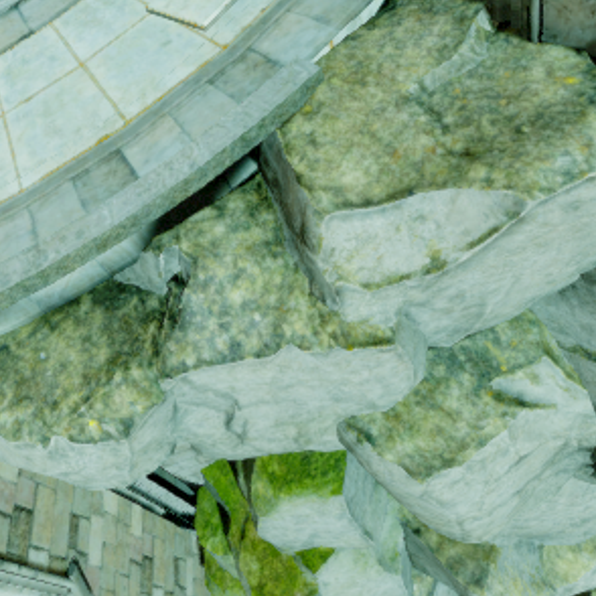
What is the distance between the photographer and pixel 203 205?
5.09 m

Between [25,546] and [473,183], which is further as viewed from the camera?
[25,546]

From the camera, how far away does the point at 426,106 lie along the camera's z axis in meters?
4.44

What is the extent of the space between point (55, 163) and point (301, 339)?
2.35 metres

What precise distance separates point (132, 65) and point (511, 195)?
3.20 meters

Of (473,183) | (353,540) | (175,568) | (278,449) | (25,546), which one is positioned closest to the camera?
(473,183)

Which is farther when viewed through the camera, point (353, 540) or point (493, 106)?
point (353, 540)

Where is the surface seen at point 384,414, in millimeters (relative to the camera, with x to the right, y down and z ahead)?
(606, 838, 5521)

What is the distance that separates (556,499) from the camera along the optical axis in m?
8.31

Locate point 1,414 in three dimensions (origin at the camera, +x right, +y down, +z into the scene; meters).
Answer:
(-2.31, 0.89, 4.95)

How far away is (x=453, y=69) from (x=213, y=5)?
2119mm

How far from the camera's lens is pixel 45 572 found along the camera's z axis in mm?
7258

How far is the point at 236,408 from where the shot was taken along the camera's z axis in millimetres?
5286

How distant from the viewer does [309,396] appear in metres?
5.19

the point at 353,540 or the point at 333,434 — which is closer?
the point at 333,434

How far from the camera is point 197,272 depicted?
4897mm

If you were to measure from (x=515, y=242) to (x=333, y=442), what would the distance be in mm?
2528

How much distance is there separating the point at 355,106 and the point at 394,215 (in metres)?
0.85

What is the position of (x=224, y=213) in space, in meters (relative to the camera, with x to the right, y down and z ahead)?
(-0.59, -0.68, 5.06)

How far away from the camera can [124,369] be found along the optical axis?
4847mm

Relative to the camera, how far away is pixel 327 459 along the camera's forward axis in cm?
819

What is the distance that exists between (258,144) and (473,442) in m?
2.78

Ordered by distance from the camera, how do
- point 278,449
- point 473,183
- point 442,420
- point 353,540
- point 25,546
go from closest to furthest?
point 473,183
point 442,420
point 278,449
point 25,546
point 353,540
